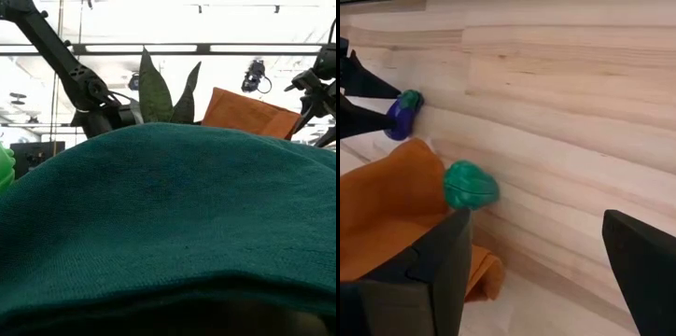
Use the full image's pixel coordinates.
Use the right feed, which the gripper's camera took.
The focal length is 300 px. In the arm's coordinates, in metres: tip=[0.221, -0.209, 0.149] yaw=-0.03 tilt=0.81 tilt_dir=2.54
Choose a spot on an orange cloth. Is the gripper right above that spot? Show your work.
Orange cloth: at (361, 219)
Going straight down, the gripper lands at: (659, 202)
Offset right in the picture ≈ -0.207 m
Offset up in the picture ≈ -0.017 m
Picture right, in the arm's axes = (cos(yaw), sin(yaw)) = (cos(-0.03), sin(-0.03)) = (1.000, -0.030)
Picture up, in the arm's axes = (-sin(yaw), cos(yaw)) = (0.030, 1.000)
Move = offset right × picture right + offset up × picture up = -0.207 × (1.000, -0.030) + (-0.017) × (0.030, 1.000) = (-0.208, -0.011) m
Goal = tip + move = (0.221, -0.209) + (-0.208, -0.011) = (0.013, -0.220) m
Length of the move = √((-0.208)² + (-0.011)²) = 0.208 m
Lined up (within 0.02 m)? 0.208 ≥ 0.02, so no
